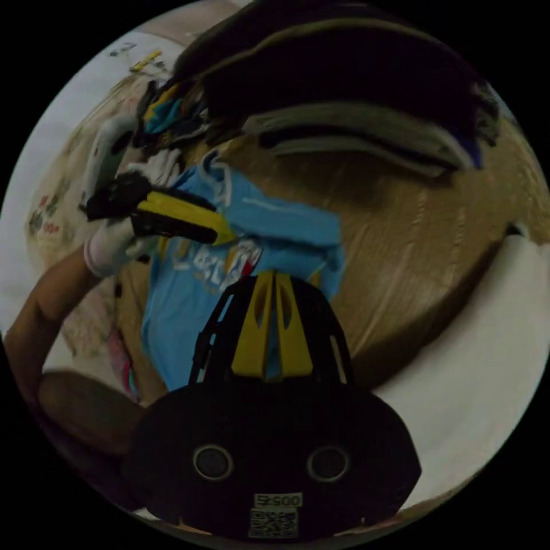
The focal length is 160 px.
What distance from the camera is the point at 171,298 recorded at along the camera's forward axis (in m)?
0.43

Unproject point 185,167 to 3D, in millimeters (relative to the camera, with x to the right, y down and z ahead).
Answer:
(-367, -469, 508)

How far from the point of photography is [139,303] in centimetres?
64.4

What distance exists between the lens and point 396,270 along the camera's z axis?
0.570 ft

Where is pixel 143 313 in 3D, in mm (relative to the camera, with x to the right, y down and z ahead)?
(-621, 155, 605)

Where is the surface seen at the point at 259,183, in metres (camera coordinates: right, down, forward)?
(-0.031, -0.197, 0.291)

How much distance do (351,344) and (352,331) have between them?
0.02 meters

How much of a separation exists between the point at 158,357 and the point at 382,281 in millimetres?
718

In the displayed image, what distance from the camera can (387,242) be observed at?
0.592 ft

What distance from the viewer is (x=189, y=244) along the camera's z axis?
0.38 metres

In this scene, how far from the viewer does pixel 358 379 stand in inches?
7.39

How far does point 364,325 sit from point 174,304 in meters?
0.48

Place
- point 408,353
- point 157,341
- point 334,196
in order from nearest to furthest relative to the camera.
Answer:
point 408,353, point 334,196, point 157,341

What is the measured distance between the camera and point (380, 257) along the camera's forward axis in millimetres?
185

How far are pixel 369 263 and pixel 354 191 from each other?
11.1 centimetres

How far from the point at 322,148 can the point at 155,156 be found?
0.91m

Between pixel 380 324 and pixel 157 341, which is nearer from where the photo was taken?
pixel 380 324

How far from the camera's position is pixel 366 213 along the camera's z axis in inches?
7.65

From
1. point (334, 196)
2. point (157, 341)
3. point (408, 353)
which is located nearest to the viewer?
point (408, 353)

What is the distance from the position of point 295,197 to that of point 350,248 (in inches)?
4.92

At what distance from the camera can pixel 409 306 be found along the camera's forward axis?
0.16 meters

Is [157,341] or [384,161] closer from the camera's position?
[384,161]

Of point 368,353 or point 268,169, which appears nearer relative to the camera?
point 368,353
